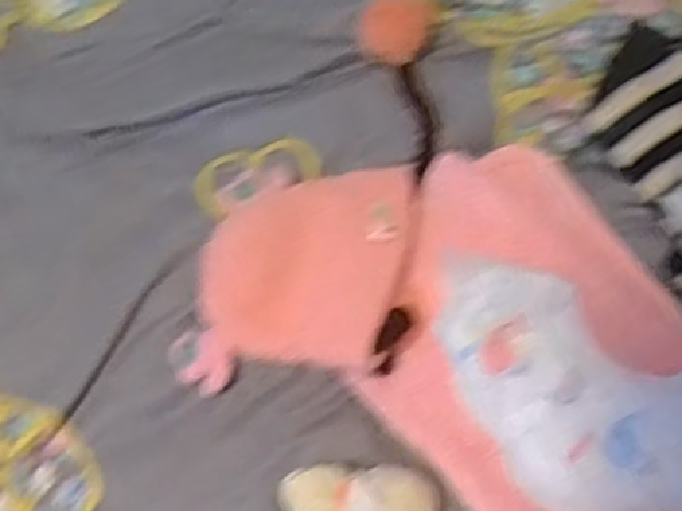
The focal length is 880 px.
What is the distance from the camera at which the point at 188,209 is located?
66.3cm

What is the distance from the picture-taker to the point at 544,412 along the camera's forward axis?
564 mm

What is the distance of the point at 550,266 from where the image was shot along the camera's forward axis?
1.937 ft

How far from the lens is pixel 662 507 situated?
0.54 meters

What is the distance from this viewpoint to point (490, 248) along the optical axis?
0.61 metres

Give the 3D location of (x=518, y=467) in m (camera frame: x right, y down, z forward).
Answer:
(0.115, 0.137, 0.567)

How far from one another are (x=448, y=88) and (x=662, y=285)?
0.21m

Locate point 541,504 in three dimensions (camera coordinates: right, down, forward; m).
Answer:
(0.128, 0.160, 0.562)

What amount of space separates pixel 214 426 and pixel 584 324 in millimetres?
262

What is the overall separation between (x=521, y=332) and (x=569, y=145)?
0.510ft

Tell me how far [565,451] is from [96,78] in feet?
1.50

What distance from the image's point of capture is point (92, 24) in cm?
71.3

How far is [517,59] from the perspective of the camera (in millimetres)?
661

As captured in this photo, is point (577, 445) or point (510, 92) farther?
point (510, 92)

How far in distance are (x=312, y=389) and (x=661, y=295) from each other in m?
0.25

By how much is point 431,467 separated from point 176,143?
0.32 metres

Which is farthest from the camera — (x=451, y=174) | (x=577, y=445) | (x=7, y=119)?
(x=7, y=119)

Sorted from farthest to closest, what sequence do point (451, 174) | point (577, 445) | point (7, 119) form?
point (7, 119), point (451, 174), point (577, 445)

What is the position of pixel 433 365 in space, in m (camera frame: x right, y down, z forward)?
(0.063, 0.074, 0.594)

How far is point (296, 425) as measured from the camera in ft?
2.02

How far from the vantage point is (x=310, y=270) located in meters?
0.62

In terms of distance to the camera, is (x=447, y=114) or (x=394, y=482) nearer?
(x=394, y=482)
